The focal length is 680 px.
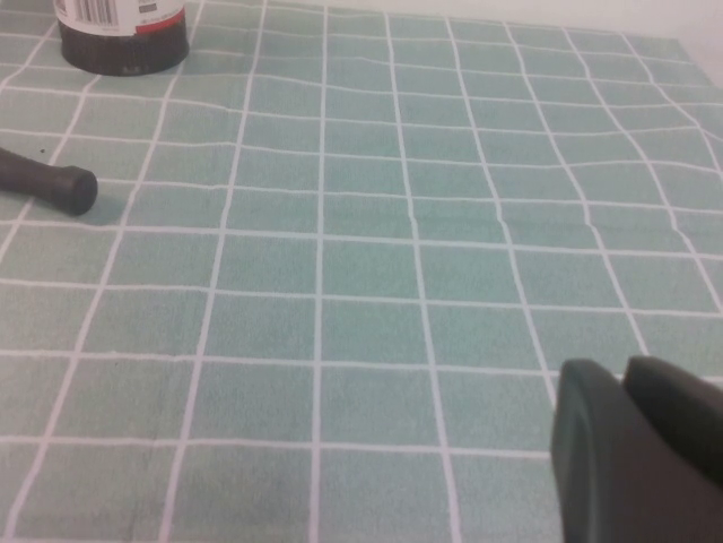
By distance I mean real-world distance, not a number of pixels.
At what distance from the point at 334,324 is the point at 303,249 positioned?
56 mm

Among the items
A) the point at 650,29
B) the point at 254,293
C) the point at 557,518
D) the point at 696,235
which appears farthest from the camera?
the point at 650,29

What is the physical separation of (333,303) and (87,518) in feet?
0.46

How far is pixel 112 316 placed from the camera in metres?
0.30

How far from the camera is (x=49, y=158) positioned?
393mm

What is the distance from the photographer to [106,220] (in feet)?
1.15

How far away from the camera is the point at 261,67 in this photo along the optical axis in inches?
20.38

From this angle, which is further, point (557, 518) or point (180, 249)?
point (180, 249)

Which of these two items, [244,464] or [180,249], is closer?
[244,464]

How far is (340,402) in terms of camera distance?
27.7 centimetres

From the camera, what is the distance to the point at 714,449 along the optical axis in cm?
8.6

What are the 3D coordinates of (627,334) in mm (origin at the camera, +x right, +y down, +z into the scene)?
(133, 27, 329)

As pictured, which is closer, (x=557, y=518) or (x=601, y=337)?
(x=557, y=518)

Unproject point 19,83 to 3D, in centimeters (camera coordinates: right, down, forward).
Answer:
(-22.2, -13.1, 45.8)

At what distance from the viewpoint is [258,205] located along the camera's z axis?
376mm

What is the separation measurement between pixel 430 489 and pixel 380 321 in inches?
3.41

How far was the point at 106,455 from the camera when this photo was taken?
24.7 centimetres

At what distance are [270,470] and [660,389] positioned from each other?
17.5 centimetres

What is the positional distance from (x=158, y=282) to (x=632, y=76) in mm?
455

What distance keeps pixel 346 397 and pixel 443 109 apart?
0.943 feet

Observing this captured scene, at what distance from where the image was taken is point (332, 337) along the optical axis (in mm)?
304

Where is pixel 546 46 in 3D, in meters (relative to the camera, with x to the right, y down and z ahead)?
(0.173, -0.207, 0.610)

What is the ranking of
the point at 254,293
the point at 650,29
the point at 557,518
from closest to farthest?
the point at 557,518 < the point at 254,293 < the point at 650,29
